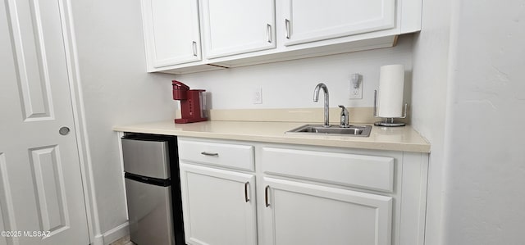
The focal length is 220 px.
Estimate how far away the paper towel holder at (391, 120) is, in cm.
121.9
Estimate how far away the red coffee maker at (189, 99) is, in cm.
171.9
